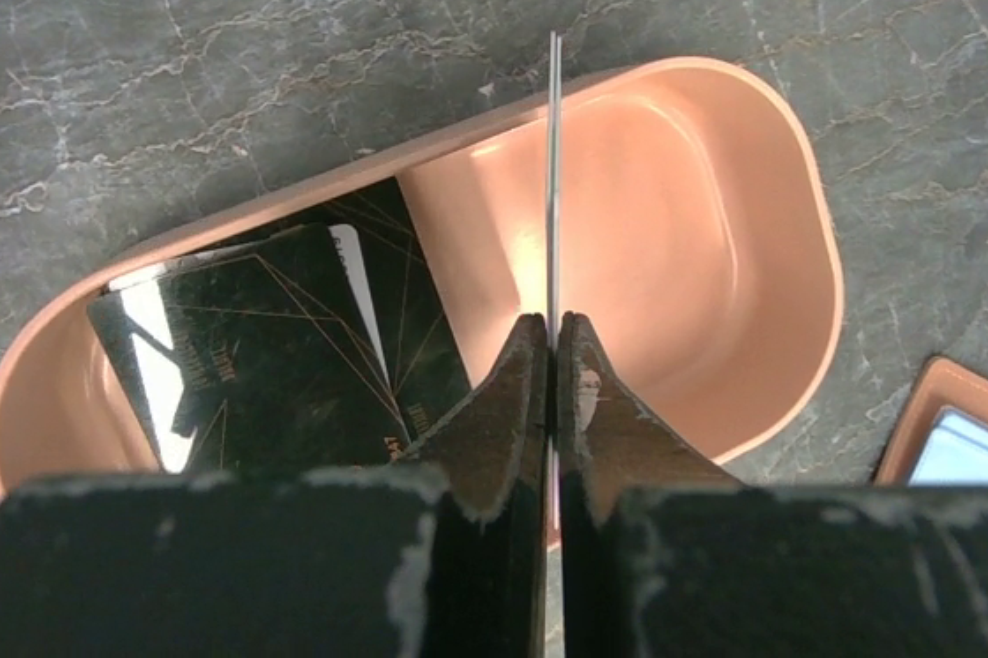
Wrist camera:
Prompt: In which direction and by how much should the end effector translate sideways to align with the dark grey VIP card at (237, 339)?
Response: Left 73 millimetres

Prompt: Forward distance along the approach axis, fingertips to the white card at (346, 239)?
Response: 33 millimetres

Prompt: Looking at this photo, what's the depth of the dark grey VIP card at (237, 339)?
Response: 174 millimetres

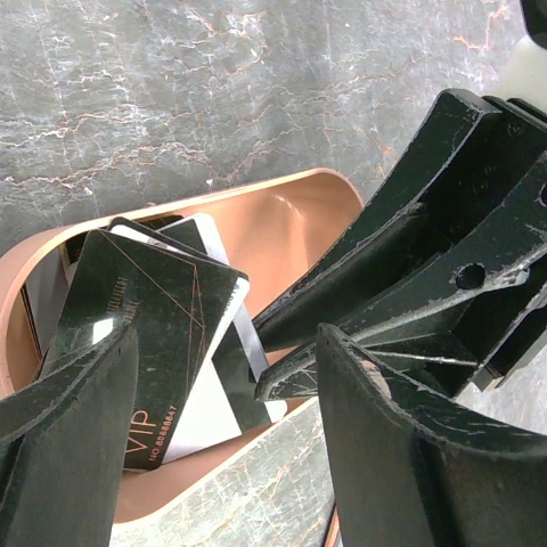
Prompt: In which direction and by how much should the end effector translate sideways to align with the black VIP card at (157, 290)?
Response: Left 22 millimetres

Prompt: Forward distance along the approach axis, fingertips to the black VIP card at (157, 290)?
Response: 17 millimetres

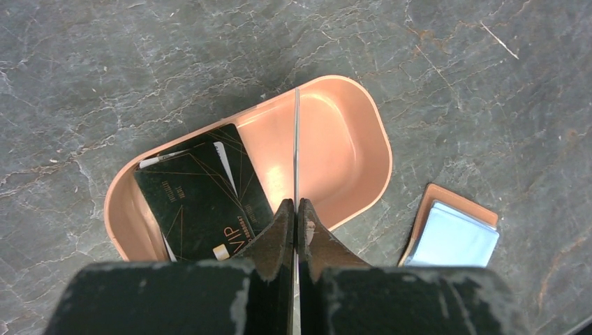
Prompt: In which direction and by how much should the end effector translate sideways to align with the salmon-pink oval tray at (346, 156)?
Response: Right 42 millimetres

Prompt: Forward distance along the approach axis, fingertips to the salmon-pink oval tray at (346, 156)?
Response: 91 millimetres

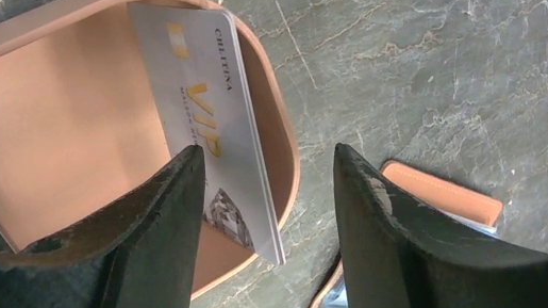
Prompt: In which direction and by how much should the end effector translate sideways to align with the white card at (185, 37)?
Response: Left 23 millimetres

Prompt: Forward distance along the approach axis, fingertips to the white card at (185, 37)?
Response: 18 millimetres

